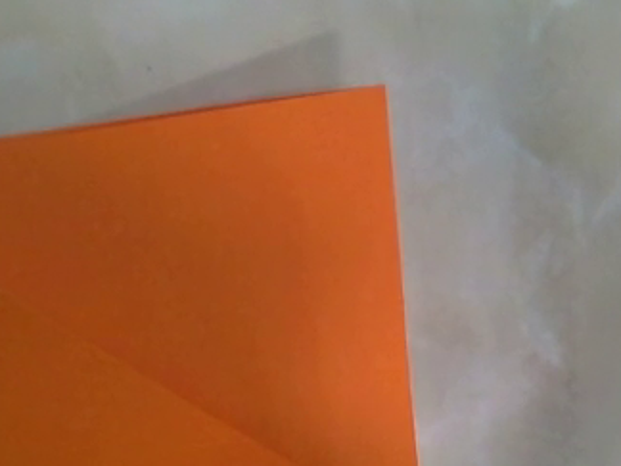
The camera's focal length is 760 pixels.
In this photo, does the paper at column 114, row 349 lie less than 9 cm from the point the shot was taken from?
Yes.
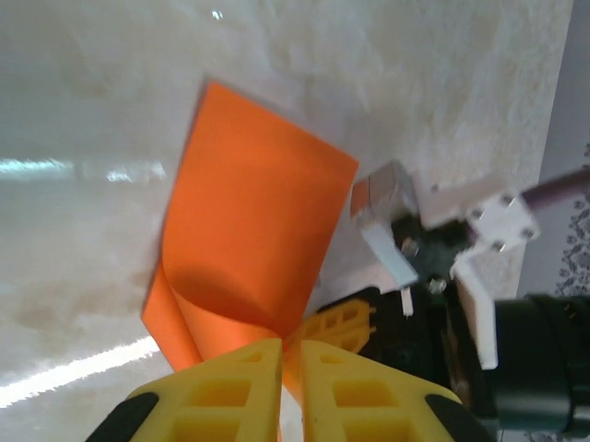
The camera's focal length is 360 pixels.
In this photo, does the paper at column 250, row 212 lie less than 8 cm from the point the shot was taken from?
No.
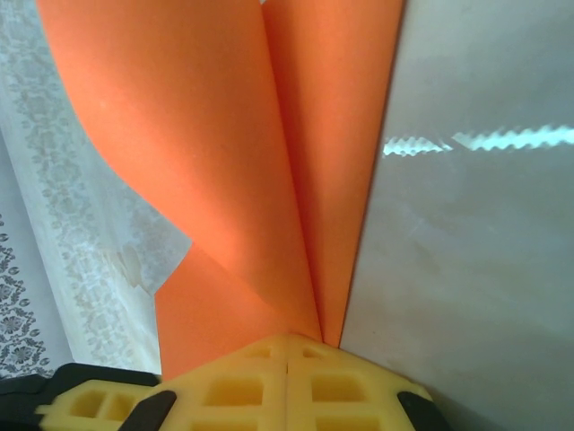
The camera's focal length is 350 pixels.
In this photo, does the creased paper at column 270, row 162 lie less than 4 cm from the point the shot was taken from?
No.
